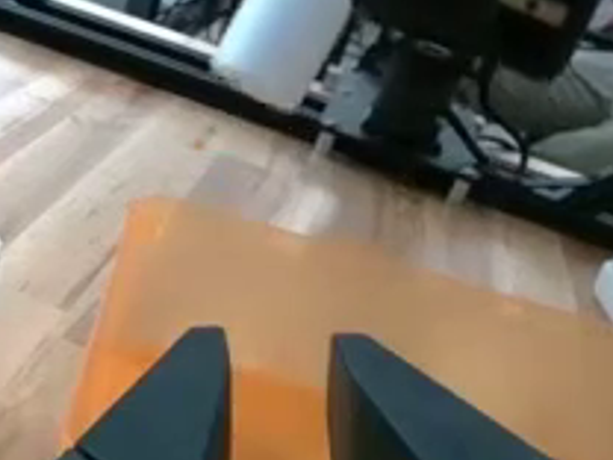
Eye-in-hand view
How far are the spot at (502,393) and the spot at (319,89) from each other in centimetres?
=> 42.8 centimeters
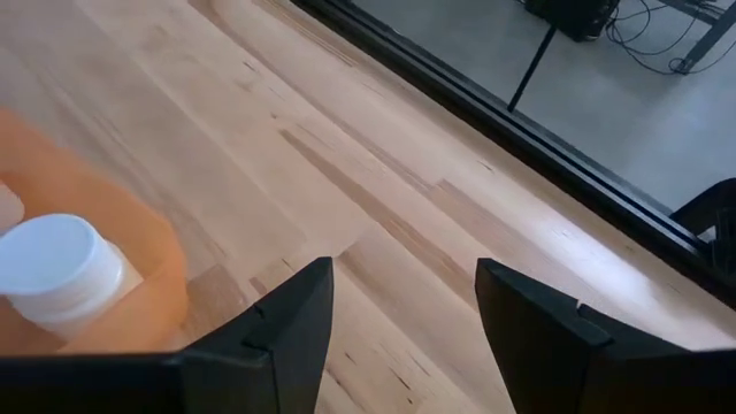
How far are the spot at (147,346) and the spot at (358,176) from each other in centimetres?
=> 16.6 centimeters
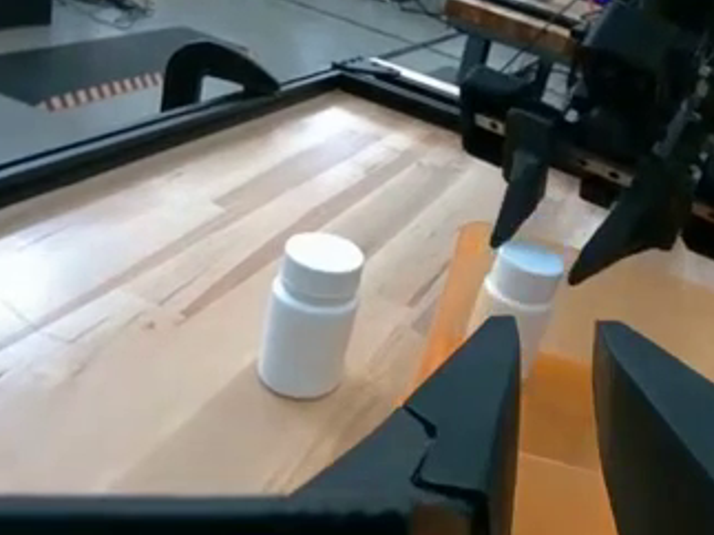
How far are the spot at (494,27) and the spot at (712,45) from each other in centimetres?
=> 128.9 centimeters
